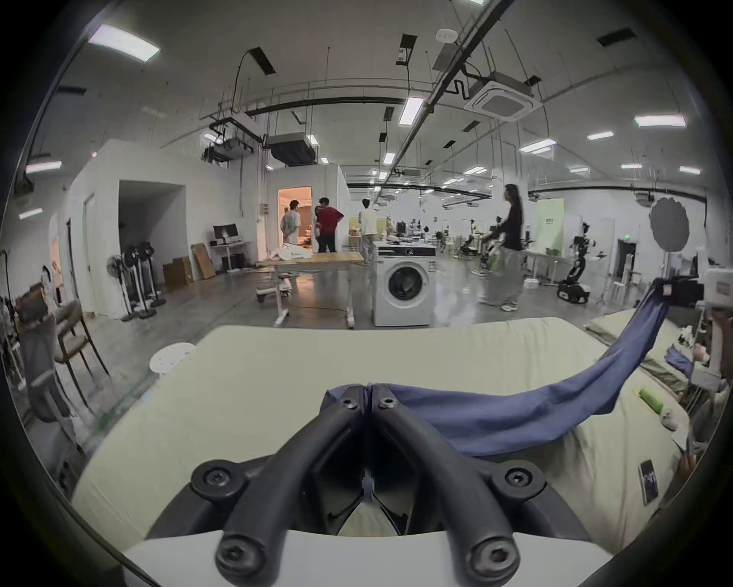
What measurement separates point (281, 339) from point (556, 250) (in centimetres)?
571.7

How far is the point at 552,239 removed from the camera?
3917 mm

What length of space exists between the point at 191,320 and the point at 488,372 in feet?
10.499

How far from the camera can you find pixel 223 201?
500.7 cm

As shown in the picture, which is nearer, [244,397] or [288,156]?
[244,397]

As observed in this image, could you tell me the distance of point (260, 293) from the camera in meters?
2.941

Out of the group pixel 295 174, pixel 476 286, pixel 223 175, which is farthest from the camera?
pixel 295 174

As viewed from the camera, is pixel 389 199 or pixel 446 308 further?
pixel 389 199

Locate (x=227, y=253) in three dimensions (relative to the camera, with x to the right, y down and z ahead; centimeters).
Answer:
(-380.9, -108.8, 504.9)

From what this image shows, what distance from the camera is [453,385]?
0.601 m

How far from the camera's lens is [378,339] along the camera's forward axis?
2.944 feet

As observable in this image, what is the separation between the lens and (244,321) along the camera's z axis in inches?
90.53

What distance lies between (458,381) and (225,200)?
700.5cm

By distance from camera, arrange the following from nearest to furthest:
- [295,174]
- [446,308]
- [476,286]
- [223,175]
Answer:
[446,308]
[476,286]
[223,175]
[295,174]

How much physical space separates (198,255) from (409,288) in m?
4.976

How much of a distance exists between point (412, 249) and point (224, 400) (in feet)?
6.245

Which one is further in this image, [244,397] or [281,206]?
[281,206]

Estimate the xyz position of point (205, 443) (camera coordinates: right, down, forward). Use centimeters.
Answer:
(-38.6, 35.8, 33.8)

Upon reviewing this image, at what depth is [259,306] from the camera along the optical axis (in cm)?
279.5

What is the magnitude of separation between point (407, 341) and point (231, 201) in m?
6.924

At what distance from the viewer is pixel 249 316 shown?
2.459 metres

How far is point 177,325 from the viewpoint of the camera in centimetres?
209.5

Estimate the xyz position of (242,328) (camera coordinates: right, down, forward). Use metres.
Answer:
(-0.604, 0.167, 0.927)
